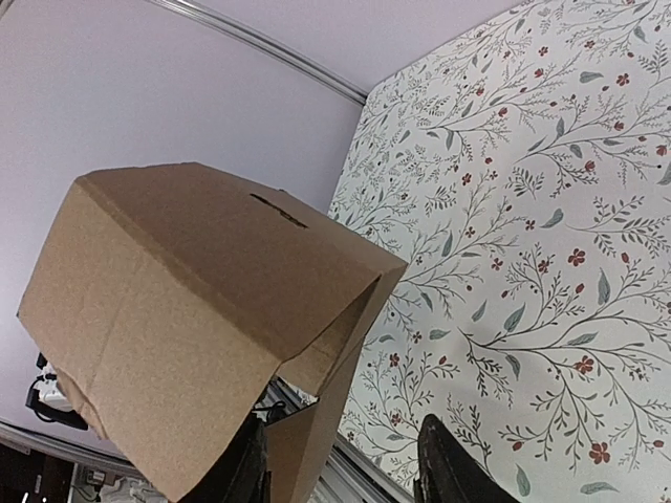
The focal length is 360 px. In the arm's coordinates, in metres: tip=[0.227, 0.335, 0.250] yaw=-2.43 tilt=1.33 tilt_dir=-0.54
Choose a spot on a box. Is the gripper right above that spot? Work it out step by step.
Box: pixel (190, 283)
Where the gripper would land: (341, 433)
Offset right in the image ~ 0.007 m (as if seen from straight overhead; perspective puts the point's pixel left of the landing spot)
Offset up in the image ~ 0.027 m
Image right, in the arm's axes = (cos(yaw), sin(yaw)) = (cos(-2.43), sin(-2.43)) = (-0.757, -0.653)
Image up, in the arm's axes = (-sin(yaw), cos(yaw)) = (0.653, -0.757)
Move = offset right * image right + offset up * image up = 0.007 * (-0.757, -0.653) + 0.027 * (0.653, -0.757) = (0.012, -0.025) m
Target = tip + move = (0.227, 0.335) + (0.012, -0.025) = (0.239, 0.310) m
Distance to move = sqrt(0.012**2 + (-0.025)**2) = 0.028 m
Lined up (within 0.02 m)? 0.028 >= 0.02, so no
